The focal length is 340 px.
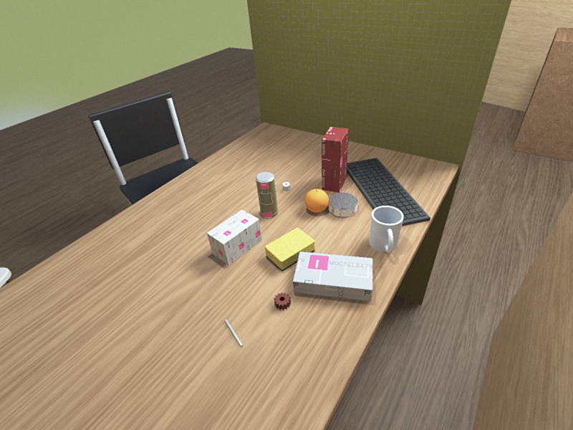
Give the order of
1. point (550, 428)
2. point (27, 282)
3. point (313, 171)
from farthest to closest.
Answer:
point (313, 171), point (27, 282), point (550, 428)

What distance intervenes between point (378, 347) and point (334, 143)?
982mm

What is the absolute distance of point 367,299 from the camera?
2.476ft

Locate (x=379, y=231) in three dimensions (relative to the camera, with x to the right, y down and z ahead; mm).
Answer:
(231, 42, 837)

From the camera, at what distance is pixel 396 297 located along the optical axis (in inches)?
66.98

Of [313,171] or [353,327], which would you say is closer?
[353,327]

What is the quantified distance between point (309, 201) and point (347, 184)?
0.205 metres

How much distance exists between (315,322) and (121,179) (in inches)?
59.47

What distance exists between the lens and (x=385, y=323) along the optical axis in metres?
1.589

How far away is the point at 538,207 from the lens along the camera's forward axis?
216.3 centimetres

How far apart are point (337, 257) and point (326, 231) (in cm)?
14.6

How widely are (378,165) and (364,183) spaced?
125 millimetres

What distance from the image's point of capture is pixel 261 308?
0.761 metres

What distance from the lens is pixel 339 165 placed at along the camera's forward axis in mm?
1026

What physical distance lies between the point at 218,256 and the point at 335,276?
1.041ft

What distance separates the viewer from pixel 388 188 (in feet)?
3.483

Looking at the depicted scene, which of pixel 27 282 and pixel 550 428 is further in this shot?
pixel 27 282

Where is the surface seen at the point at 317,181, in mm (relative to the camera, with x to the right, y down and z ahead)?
(106, -113, 1148)

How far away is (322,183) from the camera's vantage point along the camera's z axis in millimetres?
1090

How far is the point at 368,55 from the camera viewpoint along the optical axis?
3.728ft

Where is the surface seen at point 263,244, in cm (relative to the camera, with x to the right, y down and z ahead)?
(-6.4, 7.9, 92.6)

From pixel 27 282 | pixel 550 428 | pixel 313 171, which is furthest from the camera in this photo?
pixel 313 171
